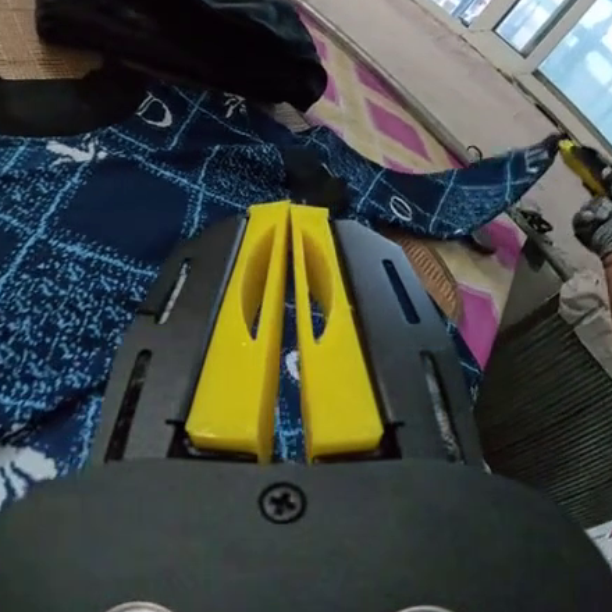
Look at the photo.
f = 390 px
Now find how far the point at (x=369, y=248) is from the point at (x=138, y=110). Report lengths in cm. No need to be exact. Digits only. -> 31
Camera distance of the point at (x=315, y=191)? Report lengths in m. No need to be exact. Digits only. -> 0.41
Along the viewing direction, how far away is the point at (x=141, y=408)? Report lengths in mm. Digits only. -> 70
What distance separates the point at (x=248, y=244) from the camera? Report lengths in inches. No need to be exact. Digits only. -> 4
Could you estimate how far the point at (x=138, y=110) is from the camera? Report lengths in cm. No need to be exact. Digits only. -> 31
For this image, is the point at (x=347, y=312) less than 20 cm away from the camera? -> Yes
